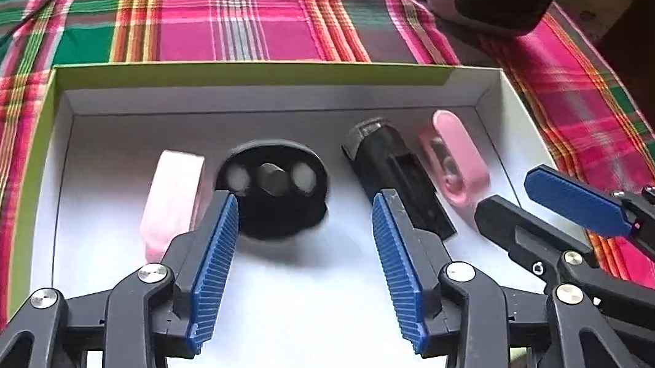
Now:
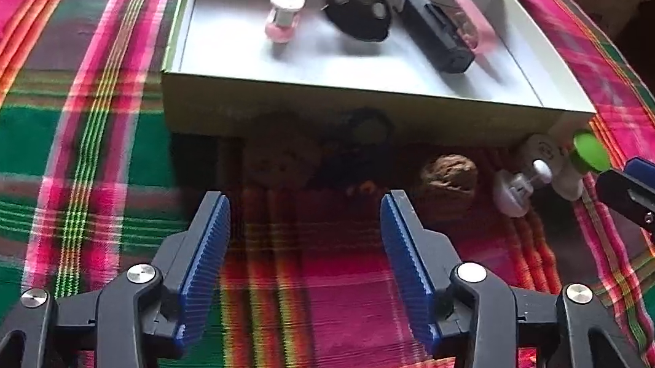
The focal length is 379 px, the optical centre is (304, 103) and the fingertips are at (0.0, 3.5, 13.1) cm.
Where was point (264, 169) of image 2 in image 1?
out of view
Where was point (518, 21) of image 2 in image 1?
[519, 134]
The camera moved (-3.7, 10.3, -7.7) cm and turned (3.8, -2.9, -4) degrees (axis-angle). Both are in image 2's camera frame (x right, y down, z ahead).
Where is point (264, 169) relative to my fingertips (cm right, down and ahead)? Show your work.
Same point in image 1: out of view, so can't triangulate
Depth ~ 14.0 cm
Right of the camera = (x - centre x) * depth / focal length = (264 - 304) * 14.0 / 379 = -1.5 cm
Down from the camera = (y - centre y) * depth / focal length = (169 - 103) * 14.0 / 379 = 2.4 cm
Offset = (right, down, depth) - fingertips = (-1.5, 2.4, 14.0) - (0.0, 3.5, 13.1) = (-1.5, -1.1, 0.9) cm
Between the fingers? maybe
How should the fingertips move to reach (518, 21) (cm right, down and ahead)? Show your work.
Same point in image 1: (519, 134)
Lens distortion: too large to triangulate
Depth ~ 25.8 cm
Right of the camera ~ 16.7 cm
Down from the camera ~ -6.4 cm
Offset = (right, down, depth) - fingertips = (16.7, -6.4, 25.8) - (0.0, 3.5, 13.1) = (16.7, -9.9, 12.7) cm
Between the fingers? no
